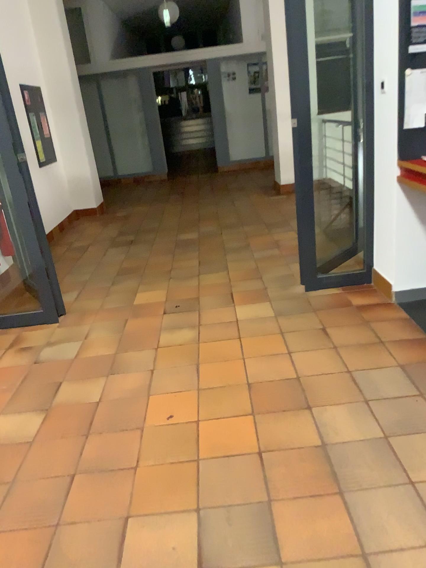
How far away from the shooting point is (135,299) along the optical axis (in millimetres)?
3623

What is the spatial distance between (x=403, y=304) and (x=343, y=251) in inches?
48.2

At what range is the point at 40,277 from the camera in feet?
10.9

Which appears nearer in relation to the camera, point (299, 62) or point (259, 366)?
point (259, 366)

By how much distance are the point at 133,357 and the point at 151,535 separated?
1.28 meters

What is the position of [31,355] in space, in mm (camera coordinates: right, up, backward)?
(-1139, -486, -2953)

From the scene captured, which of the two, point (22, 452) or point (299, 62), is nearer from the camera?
point (22, 452)

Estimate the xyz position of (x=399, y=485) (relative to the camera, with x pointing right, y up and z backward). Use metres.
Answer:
(0.66, -0.73, -1.64)

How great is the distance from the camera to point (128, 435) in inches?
82.3

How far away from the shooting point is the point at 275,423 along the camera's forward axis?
204cm

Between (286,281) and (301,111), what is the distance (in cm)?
125

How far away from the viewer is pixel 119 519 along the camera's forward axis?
5.43ft

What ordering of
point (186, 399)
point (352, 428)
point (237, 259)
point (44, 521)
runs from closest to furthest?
point (44, 521) < point (352, 428) < point (186, 399) < point (237, 259)

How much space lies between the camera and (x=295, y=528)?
1.53 m

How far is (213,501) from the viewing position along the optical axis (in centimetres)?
167

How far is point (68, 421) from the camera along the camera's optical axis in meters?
2.24

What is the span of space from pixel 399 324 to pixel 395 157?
96 cm

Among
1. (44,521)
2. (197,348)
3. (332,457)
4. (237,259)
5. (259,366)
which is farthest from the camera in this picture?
(237,259)

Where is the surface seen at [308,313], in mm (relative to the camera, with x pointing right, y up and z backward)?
(623, -226, -3029)

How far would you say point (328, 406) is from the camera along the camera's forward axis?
2.11 meters

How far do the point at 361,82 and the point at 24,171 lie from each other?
7.42ft

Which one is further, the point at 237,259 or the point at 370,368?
the point at 237,259

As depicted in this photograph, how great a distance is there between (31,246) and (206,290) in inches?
51.3
